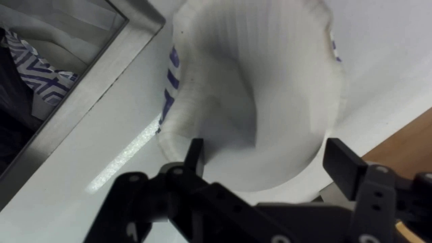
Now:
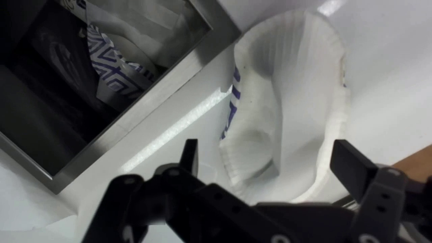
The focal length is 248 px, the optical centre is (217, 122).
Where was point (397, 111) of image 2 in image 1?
[358, 96]
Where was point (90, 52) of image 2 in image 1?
[16, 63]
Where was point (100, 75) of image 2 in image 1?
[33, 89]
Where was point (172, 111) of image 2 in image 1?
[101, 125]
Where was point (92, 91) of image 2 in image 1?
[27, 109]
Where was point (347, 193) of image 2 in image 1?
[316, 193]
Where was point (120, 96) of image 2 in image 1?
hidden
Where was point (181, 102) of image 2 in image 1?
[109, 112]
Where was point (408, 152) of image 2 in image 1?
[375, 141]
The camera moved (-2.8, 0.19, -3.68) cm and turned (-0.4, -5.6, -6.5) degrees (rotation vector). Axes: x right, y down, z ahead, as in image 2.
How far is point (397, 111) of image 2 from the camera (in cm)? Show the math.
Match in image 1: (358, 96)
Lens distortion: small
With the camera's turn undone = (358, 96) rotated by (0.4, 5.6, 6.5) degrees = (394, 111)
Disparity in x = 394 - 397 = -3 px, too small to triangulate
Depth ≈ 20.9 cm
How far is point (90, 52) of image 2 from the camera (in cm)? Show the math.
Match in image 1: (16, 63)
Lens distortion: small
With the camera's turn undone = (16, 63) rotated by (0.4, 5.6, 6.5) degrees = (60, 46)
Disparity in x = 60 - 90 = -30 px
Pixels from centre = 60 - 217 = -157 px
Depth = (focal length × move right - pixels from centre × move ahead) / disparity = (248 × (-2.8) - (-157) × (-3.68)) / (-30) = (-694.4 - 577.76) / (-30) = -1272.16 / (-30) = 42.4 cm
